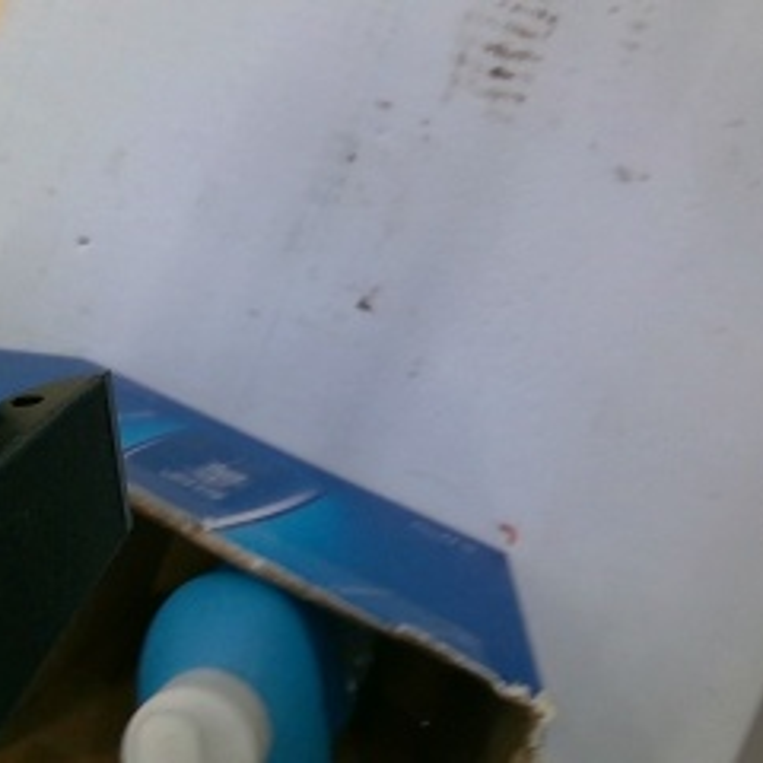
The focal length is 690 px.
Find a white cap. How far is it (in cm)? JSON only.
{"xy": [201, 723], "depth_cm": 16.0}
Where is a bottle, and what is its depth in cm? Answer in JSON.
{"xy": [243, 688], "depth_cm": 16.9}
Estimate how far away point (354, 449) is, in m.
0.353
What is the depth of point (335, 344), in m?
0.354
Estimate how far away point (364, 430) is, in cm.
35.3
